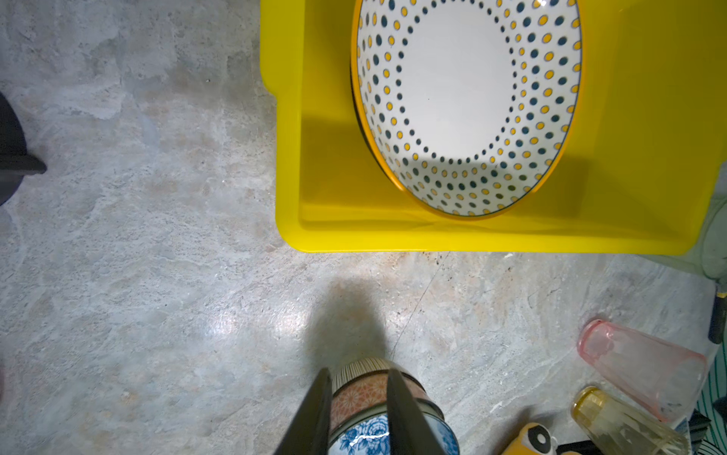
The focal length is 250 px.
- Does the spot at pixel (421,56) fall at a range of less than 400 mm from the camera? Return JSON.
- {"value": true}
- Given 400 mm, is the spot at pixel (216,114) nearer the camera than that? Return JSON.
- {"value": true}
- From this vantage point, how far off is the spot at pixel (552,66) in mm? Return JSON.
- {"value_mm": 221}
- Camera-to-spot at pixel (402,96) range in mm? Return JSON.
- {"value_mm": 196}
- How far does the spot at pixel (227,367) lie from the point of view of this shot in mm? Return JSON.
- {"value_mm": 245}
